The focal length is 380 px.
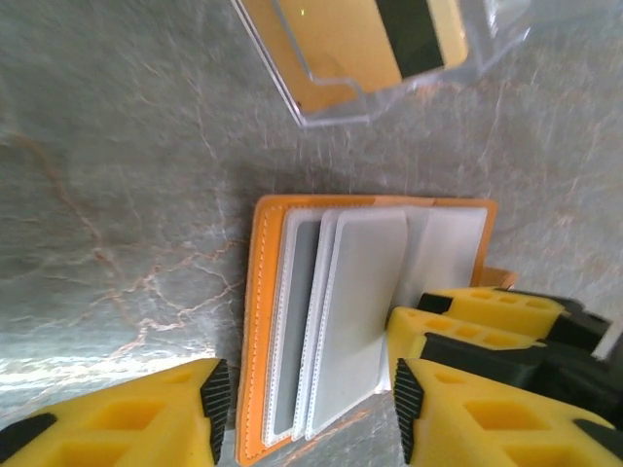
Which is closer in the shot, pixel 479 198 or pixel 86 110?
pixel 86 110

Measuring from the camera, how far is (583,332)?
0.152m

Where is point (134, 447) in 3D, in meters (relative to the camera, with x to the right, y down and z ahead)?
(-0.025, 0.031, 0.055)

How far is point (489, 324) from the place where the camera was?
0.175m

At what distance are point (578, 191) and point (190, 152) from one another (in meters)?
0.314

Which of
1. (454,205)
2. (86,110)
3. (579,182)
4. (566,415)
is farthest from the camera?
(579,182)

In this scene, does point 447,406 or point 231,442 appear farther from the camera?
point 231,442

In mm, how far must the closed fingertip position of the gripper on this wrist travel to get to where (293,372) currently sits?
60

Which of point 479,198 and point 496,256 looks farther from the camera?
point 496,256

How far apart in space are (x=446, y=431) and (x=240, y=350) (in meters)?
0.097

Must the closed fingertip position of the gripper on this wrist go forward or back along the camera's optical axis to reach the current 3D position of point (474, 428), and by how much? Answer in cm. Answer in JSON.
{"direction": "back", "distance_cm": 3.4}

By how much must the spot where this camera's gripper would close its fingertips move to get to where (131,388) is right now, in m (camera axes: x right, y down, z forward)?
(-0.035, -0.005, -0.021)

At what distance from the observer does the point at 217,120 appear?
120 millimetres

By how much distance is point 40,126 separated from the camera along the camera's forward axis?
0.309 feet

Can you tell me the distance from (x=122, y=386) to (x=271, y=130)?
0.090 meters

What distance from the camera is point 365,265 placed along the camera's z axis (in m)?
0.156

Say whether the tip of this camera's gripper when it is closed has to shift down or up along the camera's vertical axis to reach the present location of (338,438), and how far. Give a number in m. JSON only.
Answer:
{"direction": "down", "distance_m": 0.071}

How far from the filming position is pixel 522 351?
0.424ft

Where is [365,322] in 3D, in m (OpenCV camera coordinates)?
(0.026, 0.039, 0.168)

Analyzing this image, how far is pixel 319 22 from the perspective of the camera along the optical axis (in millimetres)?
110

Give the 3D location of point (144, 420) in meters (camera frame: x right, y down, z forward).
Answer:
(-0.030, 0.035, 0.071)

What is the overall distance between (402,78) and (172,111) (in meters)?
0.068

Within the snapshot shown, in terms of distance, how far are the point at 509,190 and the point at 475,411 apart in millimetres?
202

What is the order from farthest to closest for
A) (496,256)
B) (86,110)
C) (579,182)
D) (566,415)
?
1. (579,182)
2. (496,256)
3. (86,110)
4. (566,415)

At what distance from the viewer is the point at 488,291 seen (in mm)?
192

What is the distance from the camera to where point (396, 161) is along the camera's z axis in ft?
0.563

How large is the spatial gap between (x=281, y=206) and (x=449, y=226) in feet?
0.321
